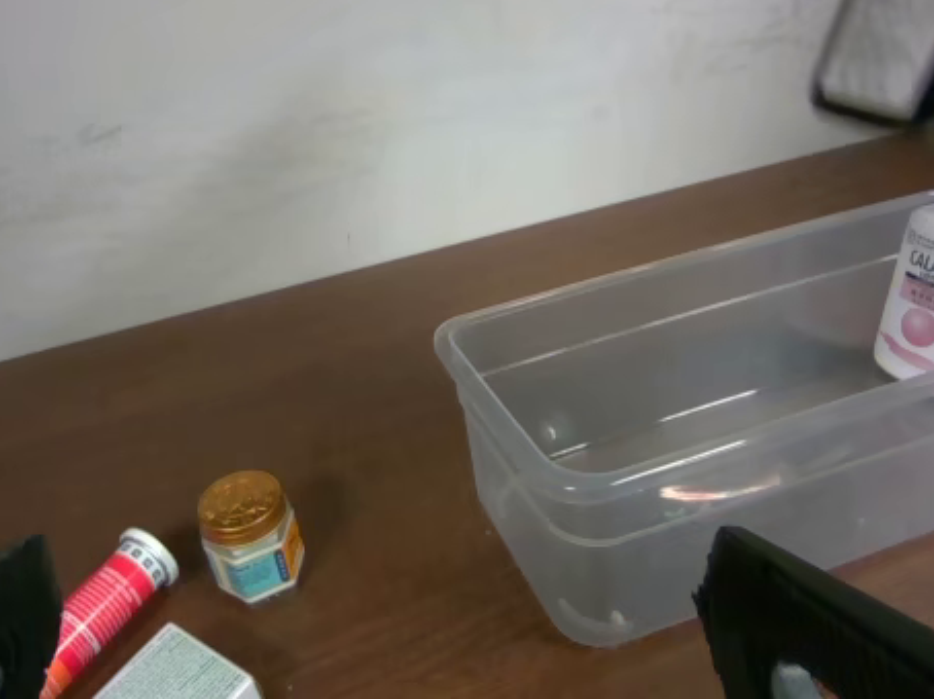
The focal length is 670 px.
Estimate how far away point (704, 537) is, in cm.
24.5
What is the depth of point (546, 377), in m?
0.342
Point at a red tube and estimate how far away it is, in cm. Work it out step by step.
Location: (140, 568)
Edges: (74, 594), (114, 634)
Apparent size = √((114 − 74)² + (634 − 594)²) = 57 px
True size ≈ 2.5 cm
Distance = focal length × true size ÷ apparent size = 670 × 2.5 ÷ 57 = 29.4 cm
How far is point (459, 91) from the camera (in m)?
0.610
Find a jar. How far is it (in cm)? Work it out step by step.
Location: (245, 512)
Edges: (230, 476), (270, 595)
Apparent size = √((270 − 230)² + (595 − 476)²) = 126 px
True size ≈ 5.8 cm
Distance = focal length × true size ÷ apparent size = 670 × 5.8 ÷ 126 = 30.8 cm
